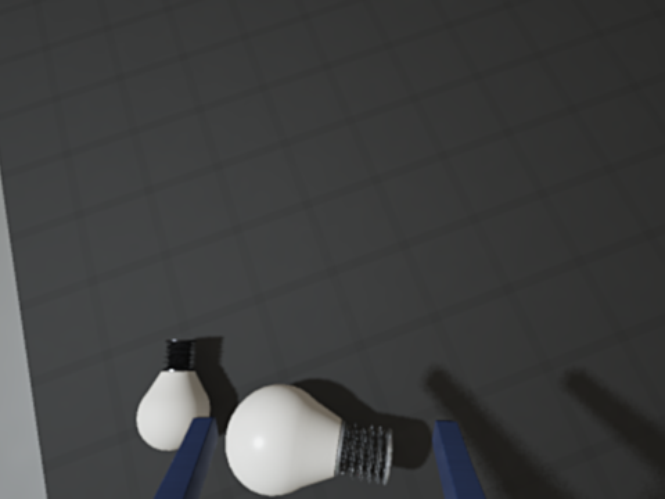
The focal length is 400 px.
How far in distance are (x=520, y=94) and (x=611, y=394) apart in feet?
0.652

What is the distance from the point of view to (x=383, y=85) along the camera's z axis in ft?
0.934

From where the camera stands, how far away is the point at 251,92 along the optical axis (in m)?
0.289

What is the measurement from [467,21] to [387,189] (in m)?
0.148

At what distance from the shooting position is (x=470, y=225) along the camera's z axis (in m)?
0.253

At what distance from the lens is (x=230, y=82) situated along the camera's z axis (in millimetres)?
293

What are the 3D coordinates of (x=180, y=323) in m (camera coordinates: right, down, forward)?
(-0.093, 0.045, 0.247)

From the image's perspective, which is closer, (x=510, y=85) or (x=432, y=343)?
(x=432, y=343)

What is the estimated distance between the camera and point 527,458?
0.708 ft

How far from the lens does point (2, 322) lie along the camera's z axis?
1.094 metres

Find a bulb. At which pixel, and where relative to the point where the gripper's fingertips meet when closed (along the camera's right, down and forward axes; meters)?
(299, 442), offset (-0.013, 0.037, 0.069)

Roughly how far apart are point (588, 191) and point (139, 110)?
12.29 inches

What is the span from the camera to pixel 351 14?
30.3 centimetres

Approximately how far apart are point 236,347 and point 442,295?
0.421ft

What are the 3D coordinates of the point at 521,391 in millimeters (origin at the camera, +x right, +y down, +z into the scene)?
(108, 81, 225)

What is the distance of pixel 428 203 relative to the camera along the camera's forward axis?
0.259 metres
